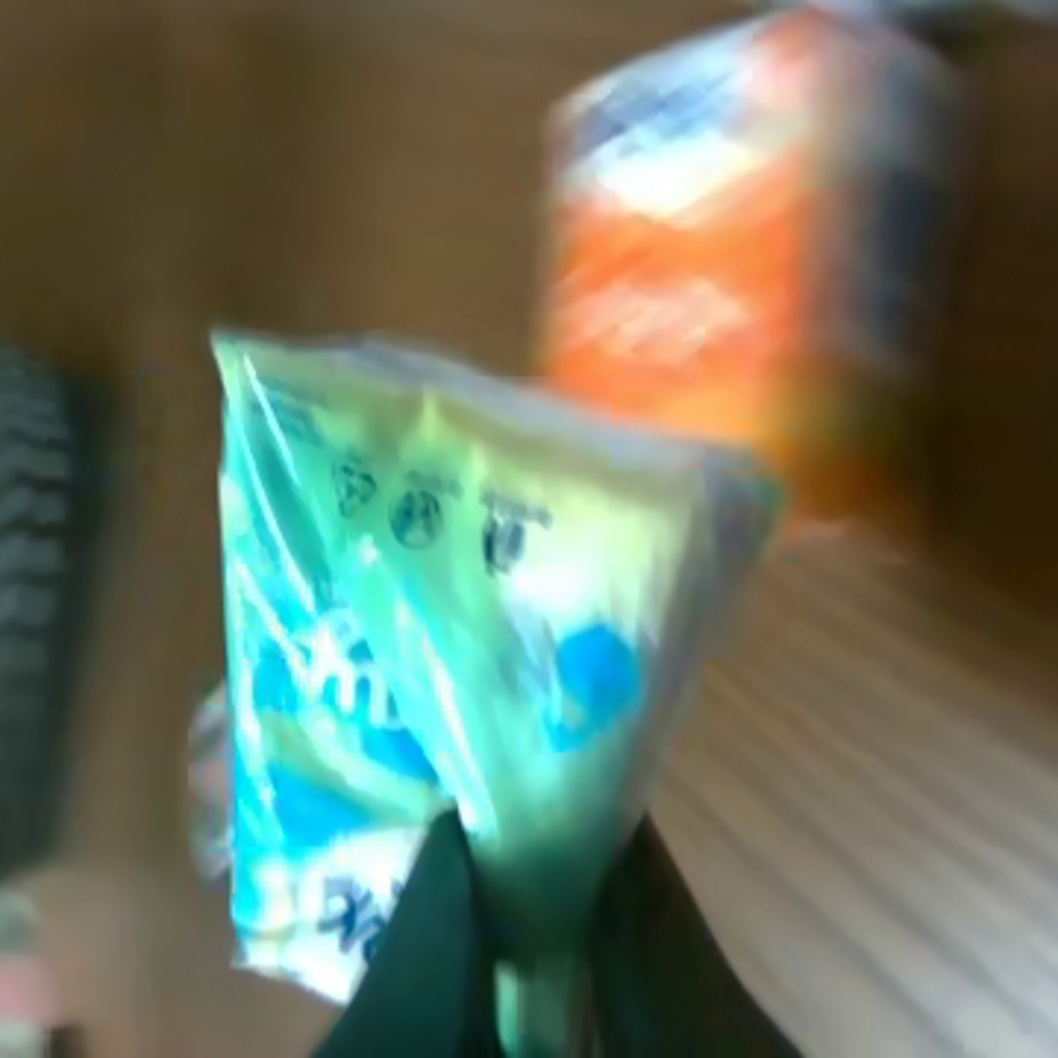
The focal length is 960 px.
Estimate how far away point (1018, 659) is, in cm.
12.9
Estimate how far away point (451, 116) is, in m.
0.26
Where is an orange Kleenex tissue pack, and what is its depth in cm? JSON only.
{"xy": [756, 148], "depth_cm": 13.5}
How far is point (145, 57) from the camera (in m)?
0.57
